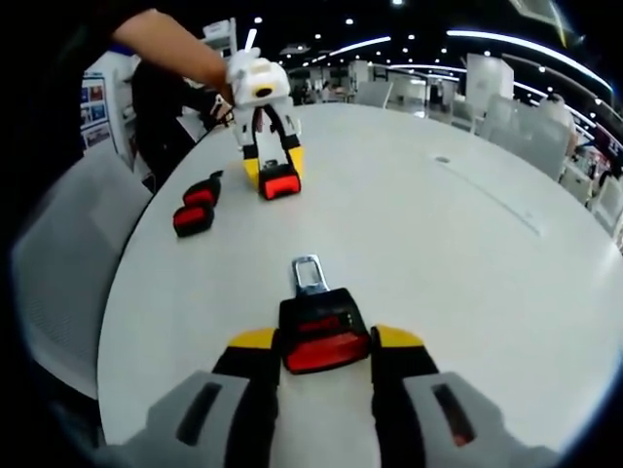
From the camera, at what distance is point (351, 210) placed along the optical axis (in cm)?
23.7

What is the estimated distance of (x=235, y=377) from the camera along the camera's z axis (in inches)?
2.38

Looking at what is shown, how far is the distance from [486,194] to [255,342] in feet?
1.24

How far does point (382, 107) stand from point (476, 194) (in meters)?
1.22

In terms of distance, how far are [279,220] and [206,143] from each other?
0.71 m

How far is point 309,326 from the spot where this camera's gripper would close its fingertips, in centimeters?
2.7

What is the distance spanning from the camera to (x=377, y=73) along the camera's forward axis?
426.6 cm

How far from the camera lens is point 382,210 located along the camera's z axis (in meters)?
0.23

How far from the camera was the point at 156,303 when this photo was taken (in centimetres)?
14.8

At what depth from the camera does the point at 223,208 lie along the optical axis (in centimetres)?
26.5

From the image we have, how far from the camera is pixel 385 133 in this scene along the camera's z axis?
0.53 meters

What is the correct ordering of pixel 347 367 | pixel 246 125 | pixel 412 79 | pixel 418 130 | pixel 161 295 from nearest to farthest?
pixel 347 367, pixel 161 295, pixel 246 125, pixel 418 130, pixel 412 79

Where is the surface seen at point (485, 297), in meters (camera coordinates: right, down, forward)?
(0.146, 0.052, 0.131)

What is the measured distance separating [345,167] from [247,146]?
0.539 feet

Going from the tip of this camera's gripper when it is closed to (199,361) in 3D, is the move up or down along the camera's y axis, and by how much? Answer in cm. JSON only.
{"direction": "down", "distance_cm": 2.7}

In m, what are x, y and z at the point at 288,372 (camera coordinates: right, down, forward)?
(-0.019, 0.084, 0.109)

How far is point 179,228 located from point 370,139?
46.2 centimetres

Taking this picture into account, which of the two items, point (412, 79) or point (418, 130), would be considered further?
point (412, 79)

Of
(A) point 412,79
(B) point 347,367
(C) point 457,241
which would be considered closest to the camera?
(B) point 347,367

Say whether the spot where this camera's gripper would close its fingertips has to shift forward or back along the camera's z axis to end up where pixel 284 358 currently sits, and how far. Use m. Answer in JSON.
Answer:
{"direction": "back", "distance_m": 0.029}

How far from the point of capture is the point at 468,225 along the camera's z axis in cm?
20.2

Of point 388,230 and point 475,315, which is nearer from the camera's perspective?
point 475,315

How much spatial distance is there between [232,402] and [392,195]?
269mm

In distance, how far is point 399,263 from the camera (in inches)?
6.75

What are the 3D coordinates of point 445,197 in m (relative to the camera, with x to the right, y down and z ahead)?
(0.181, -0.059, 0.250)

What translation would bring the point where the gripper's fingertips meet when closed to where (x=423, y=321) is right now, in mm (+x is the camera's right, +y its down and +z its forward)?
(73, -2, 2)
